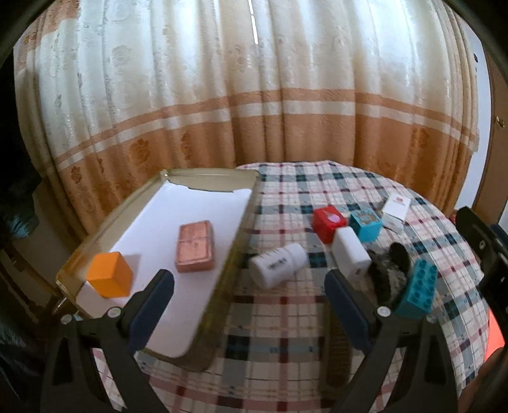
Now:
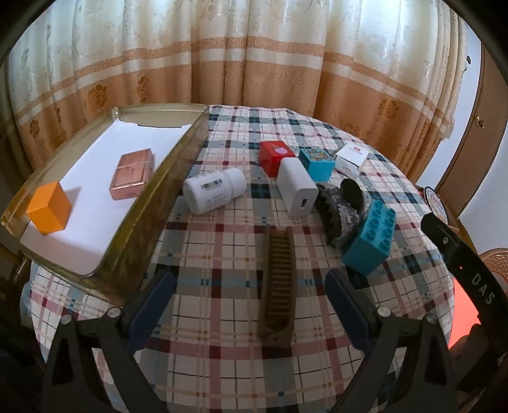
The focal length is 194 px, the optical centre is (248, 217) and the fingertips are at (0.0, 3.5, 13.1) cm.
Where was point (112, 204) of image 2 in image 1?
[180, 279]
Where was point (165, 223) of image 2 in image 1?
[232, 297]
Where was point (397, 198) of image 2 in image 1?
[438, 244]
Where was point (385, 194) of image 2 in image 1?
[428, 241]
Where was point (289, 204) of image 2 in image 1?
[345, 273]
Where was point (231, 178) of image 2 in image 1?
[293, 255]
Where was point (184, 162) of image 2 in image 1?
[243, 233]
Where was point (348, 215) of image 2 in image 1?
[396, 279]
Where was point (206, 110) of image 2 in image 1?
[256, 176]
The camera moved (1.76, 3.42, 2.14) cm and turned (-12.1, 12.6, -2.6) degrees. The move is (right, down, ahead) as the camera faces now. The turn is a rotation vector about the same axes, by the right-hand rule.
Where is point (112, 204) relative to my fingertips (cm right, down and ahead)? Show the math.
In image 1: (180, 279)
Lens distortion: too large to triangulate
Estimated depth ~ 16.6 cm
Right of the camera ~ -14.2 cm
Down from the camera ~ -1.4 cm
Offset = (right, down, depth) - fingertips = (-14.2, -1.4, 16.6) - (0.0, 3.5, 13.1) = (-14.2, -4.9, 3.5) cm
Between the fingers? no
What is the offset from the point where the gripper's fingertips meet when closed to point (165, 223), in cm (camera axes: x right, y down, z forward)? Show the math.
In image 1: (232, 297)
Lens distortion: too large to triangulate
Estimated depth ~ 17.3 cm
Right of the camera ~ -7.9 cm
Down from the camera ~ 0.6 cm
Offset = (right, down, depth) - fingertips = (-7.9, 0.6, 17.3) - (0.0, 3.5, 13.1) = (-7.9, -2.9, 4.2) cm
Between the fingers? no
